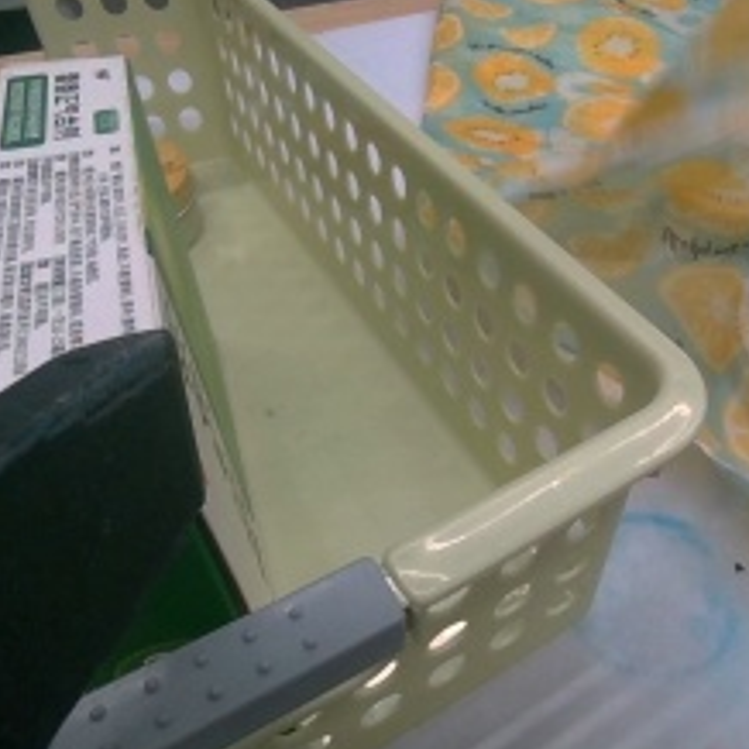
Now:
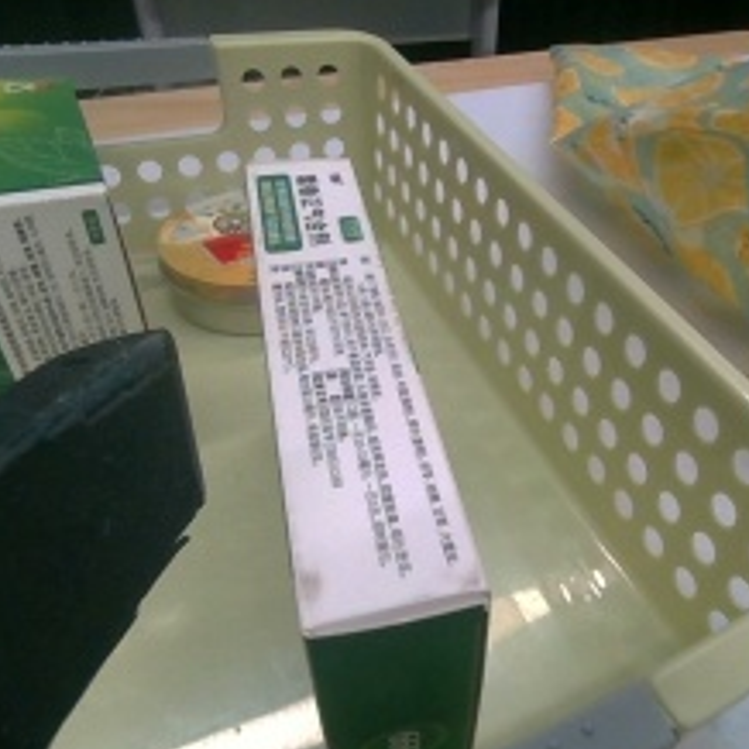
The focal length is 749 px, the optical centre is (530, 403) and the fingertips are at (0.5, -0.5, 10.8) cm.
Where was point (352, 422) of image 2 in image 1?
[54, 308]
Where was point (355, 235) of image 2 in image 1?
[109, 127]
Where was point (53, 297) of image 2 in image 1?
out of view
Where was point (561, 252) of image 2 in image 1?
[381, 145]
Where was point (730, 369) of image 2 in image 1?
[542, 238]
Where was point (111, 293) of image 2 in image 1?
out of view
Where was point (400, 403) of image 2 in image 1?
[117, 286]
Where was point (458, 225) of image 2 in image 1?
[299, 142]
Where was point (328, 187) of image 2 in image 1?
[90, 83]
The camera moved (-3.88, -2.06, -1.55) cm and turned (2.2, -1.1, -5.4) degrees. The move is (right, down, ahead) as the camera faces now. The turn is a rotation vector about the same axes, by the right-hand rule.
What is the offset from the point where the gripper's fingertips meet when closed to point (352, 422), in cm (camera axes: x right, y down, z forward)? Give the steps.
In image 1: (54, 308)
Lens distortion: small
Corrected for the turn = (54, 308) rotated by (-2.2, 1.1, 5.4) degrees = (86, 295)
Disparity in x = 86 - 352 = -266 px
Pixels from centre = 86 - 530 = -444 px
Depth = (focal length × move right - pixels from centre × move ahead) / disparity = (749 × (-3.88) - (-444) × (-1.55)) / (-266) = (-2906.12 - 688.2) / (-266) = -3594.32 / (-266) = 13.5 cm
Right of the camera = (x - centre x) × depth / focal length = (352 - 530) × 13.5 / 749 = -3.2 cm
Down from the camera = (y - centre y) × depth / focal length = (422 - 403) × 13.5 / 749 = 0.3 cm
Offset = (right, down, depth) - fingertips = (-3.2, 0.3, 13.5) - (0.5, -0.5, 10.8) = (-3.7, 0.8, 2.7) cm
Between the fingers? no
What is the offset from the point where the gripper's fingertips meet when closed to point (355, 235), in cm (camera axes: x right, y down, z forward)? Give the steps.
In image 1: (109, 127)
Lens distortion: small
Corrected for the turn = (109, 127) rotated by (-2.2, 1.1, 5.4) degrees = (159, 125)
Disparity in x = 159 - 355 = -196 px
Pixels from centre = 159 - 530 = -371 px
Depth = (focal length × move right - pixels from centre × move ahead) / disparity = (749 × (-3.88) - (-371) × (-1.55)) / (-196) = (-2906.12 - 575.05) / (-196) = -3481.17 / (-196) = 17.8 cm
Right of the camera = (x - centre x) × depth / focal length = (355 - 530) × 17.8 / 749 = -4.2 cm
Down from the camera = (y - centre y) × depth / focal length = (235 - 403) × 17.8 / 749 = -4.0 cm
Offset = (right, down, depth) - fingertips = (-4.2, -4.0, 17.8) - (0.5, -0.5, 10.8) = (-4.7, -3.5, 7.0) cm
Between the fingers? no
